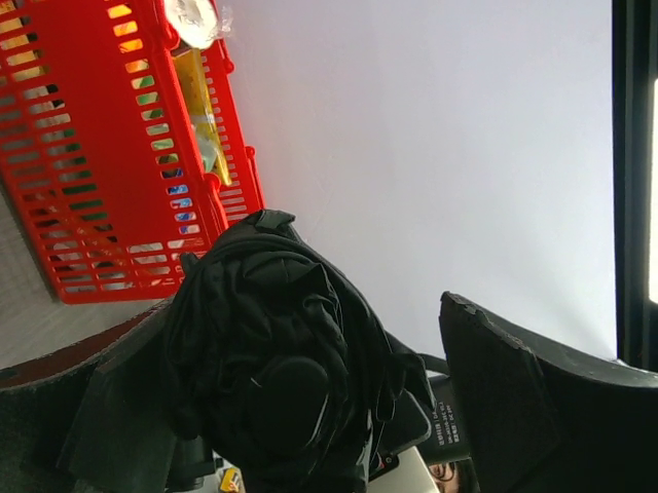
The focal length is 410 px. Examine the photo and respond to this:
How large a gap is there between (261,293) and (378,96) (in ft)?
2.274

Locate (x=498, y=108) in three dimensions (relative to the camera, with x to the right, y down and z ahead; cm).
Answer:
(30.7, -25.6, 73.2)

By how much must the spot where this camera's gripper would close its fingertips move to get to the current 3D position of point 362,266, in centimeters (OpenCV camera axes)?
(6.9, 1.8, 66.7)

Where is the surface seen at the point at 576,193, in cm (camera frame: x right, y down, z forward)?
(47.9, -10.7, 77.9)

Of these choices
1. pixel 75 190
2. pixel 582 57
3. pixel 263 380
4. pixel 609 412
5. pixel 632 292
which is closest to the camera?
pixel 609 412

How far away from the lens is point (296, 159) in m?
0.752

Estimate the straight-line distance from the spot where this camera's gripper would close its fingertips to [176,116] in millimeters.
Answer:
335

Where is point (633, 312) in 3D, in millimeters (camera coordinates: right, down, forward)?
(635, 134, 834)

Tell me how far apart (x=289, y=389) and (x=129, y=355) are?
3.7cm

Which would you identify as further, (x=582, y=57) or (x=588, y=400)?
(x=582, y=57)

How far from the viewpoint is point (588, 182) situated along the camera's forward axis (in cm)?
77.3

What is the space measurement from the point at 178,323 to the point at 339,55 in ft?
2.298

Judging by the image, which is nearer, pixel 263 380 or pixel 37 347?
pixel 263 380

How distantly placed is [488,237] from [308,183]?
0.372 meters

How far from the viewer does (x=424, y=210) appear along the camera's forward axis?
784 mm

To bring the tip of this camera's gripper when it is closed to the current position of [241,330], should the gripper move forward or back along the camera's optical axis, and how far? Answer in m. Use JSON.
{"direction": "back", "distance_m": 0.054}

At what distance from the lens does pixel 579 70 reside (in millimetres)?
717

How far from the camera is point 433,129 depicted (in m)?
0.741

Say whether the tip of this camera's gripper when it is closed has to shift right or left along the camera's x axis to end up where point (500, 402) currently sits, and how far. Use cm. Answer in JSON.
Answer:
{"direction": "right", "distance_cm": 4.5}

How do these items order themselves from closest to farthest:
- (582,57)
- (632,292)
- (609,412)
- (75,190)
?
(609,412) < (75,190) < (582,57) < (632,292)

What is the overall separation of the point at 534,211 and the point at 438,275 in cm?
22.4

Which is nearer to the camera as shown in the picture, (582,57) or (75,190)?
(75,190)

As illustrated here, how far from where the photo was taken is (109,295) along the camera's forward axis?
1.610 feet

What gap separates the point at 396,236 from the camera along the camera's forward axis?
80.0 centimetres

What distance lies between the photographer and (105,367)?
0.267 ft

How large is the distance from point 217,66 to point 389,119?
1.016ft

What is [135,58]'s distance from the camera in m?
0.393
